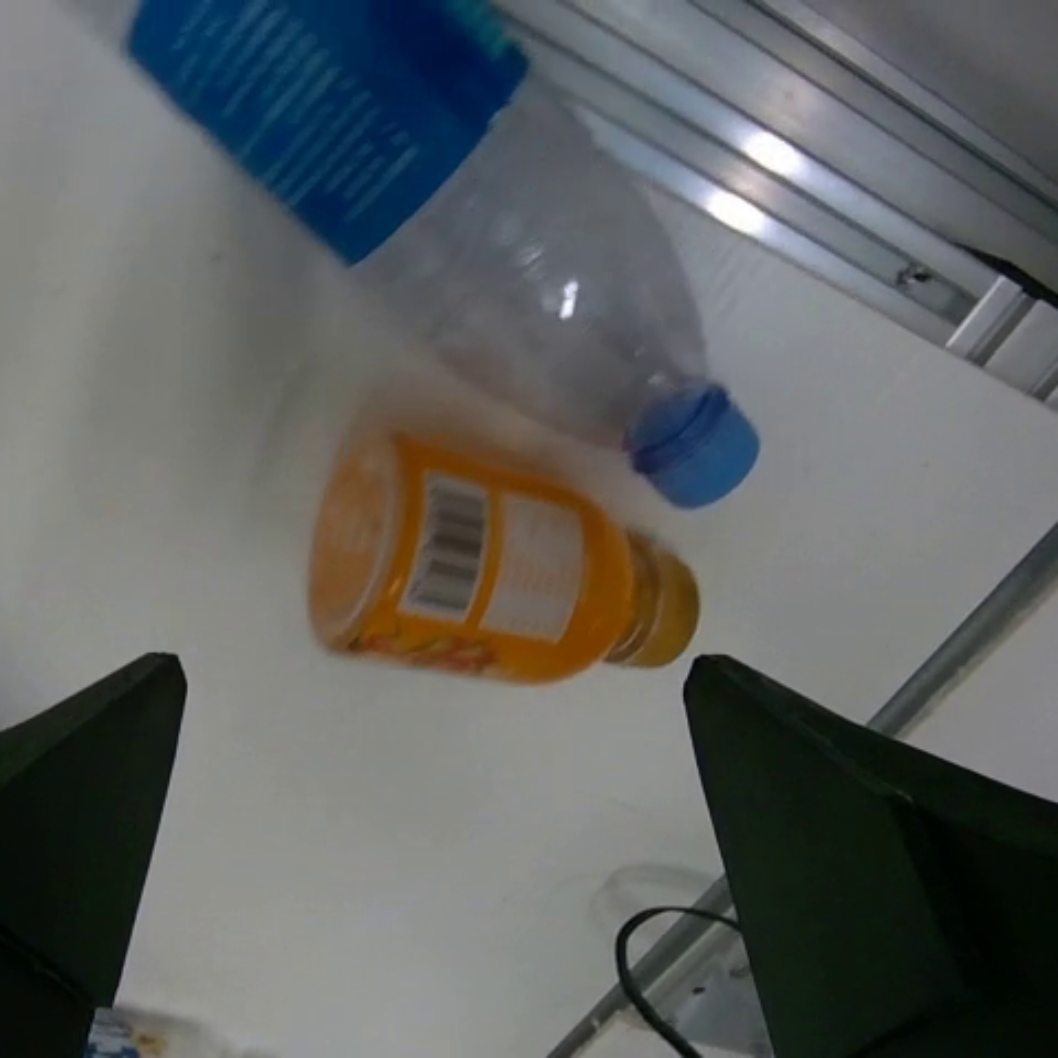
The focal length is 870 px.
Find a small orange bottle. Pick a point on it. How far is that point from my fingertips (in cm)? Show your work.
Where the fingertips would meet: pixel (431, 665), depth ≈ 14.9 cm
Small orange bottle: pixel (459, 563), depth ≈ 21.9 cm
Ahead = object depth - fingertip depth = 21.9 - 14.9 = 7.0 cm
Right of the fingertips ≈ 0.6 cm
Down from the fingertips ≈ -1.6 cm
Straight-line distance = √(ahead² + right² + down²) = √(7.0² + 0.6² + (-1.6)²) = 7.2 cm
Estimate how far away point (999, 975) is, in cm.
6.6
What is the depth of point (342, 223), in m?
0.186
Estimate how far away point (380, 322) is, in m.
0.252
